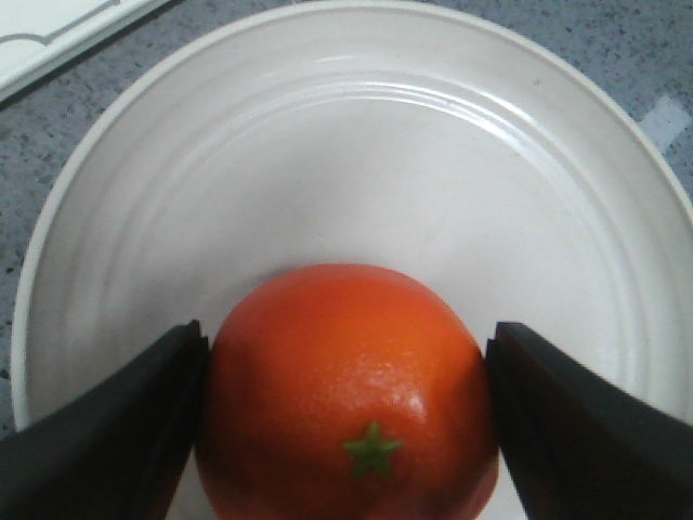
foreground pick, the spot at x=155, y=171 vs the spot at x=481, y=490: the spot at x=481, y=490
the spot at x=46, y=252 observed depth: 132mm
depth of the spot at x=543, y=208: 187mm
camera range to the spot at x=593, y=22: 218mm
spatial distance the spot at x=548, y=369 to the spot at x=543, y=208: 109mm
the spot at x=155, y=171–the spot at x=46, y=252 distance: 38mm
